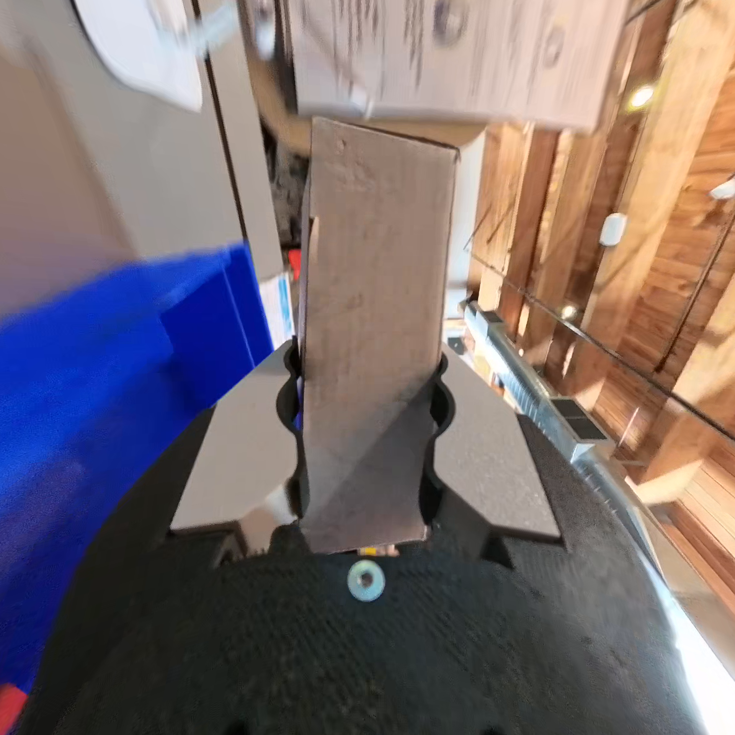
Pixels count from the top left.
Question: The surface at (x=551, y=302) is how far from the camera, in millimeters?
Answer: 4362 millimeters

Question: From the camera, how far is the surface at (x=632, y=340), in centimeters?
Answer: 316 centimeters

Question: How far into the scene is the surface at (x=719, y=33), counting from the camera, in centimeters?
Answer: 214 centimeters

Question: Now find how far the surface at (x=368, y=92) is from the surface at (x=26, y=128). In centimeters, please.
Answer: 24 centimeters

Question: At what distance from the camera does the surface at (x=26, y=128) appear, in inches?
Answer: 7 inches

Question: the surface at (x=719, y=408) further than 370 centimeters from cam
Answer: nope

